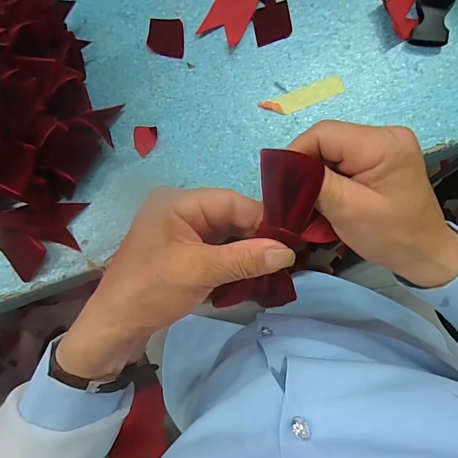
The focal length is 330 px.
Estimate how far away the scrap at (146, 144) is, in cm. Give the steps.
Endpoints: (143, 126), (143, 158)
Real size ~ 2.9 cm
Size in pixels = 158 - 126 = 32 px
Distance = focal length * real size / size in pixels = 330 * 2.9 / 32 = 29.9 cm
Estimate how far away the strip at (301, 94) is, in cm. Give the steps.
Endpoints: (262, 108), (341, 78)
Real size ~ 7.3 cm
Size in pixels = sqrt((341 - 262)**2 + (108 - 78)**2) = 85 px
Distance = focal length * real size / size in pixels = 330 * 7.3 / 85 = 28.3 cm
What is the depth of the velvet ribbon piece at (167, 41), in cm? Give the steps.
Endpoints: (165, 19), (165, 56)
Real size ~ 3.4 cm
Size in pixels = 56 - 19 = 37 px
Distance = focal length * real size / size in pixels = 330 * 3.4 / 37 = 30.3 cm
